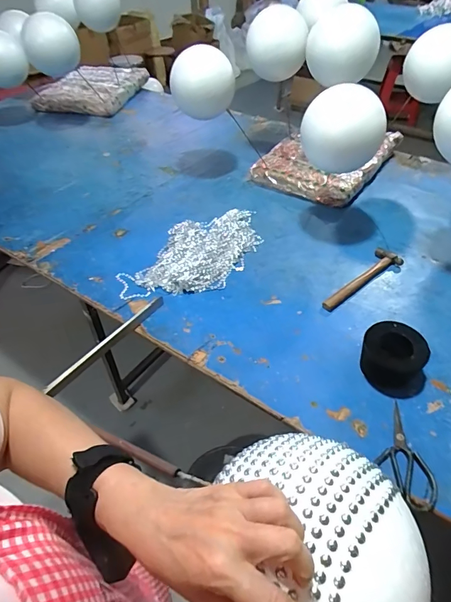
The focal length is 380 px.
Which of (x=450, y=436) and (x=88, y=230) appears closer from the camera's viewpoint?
(x=450, y=436)

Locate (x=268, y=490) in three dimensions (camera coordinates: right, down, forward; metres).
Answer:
(0.030, 0.133, 0.270)

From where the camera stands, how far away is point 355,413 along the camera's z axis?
72.2 cm

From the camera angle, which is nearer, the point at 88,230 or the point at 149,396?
the point at 88,230

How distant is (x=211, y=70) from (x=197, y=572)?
4.188 feet

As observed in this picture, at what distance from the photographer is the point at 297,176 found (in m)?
1.292

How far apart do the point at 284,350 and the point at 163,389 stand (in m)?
0.879

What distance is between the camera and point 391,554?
0.273 m

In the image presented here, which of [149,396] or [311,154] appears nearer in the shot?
[311,154]

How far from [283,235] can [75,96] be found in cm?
173.9

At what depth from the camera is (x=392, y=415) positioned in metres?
0.714

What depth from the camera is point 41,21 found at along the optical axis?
1.665 meters

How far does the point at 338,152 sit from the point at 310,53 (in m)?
0.484

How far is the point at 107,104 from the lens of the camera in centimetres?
202.9

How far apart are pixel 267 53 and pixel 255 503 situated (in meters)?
1.327

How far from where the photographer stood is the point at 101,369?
1565 millimetres

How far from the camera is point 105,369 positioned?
1.567m

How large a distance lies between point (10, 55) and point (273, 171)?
4.770 ft

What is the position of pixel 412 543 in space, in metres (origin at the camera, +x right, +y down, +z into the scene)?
(0.145, 0.187, 0.296)

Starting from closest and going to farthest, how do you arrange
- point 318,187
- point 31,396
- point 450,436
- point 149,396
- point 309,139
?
point 31,396
point 450,436
point 309,139
point 318,187
point 149,396

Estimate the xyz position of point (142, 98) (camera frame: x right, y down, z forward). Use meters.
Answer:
(-0.463, -1.137, 2.154)

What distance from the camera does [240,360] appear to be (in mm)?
814

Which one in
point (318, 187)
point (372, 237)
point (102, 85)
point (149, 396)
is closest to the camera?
point (372, 237)
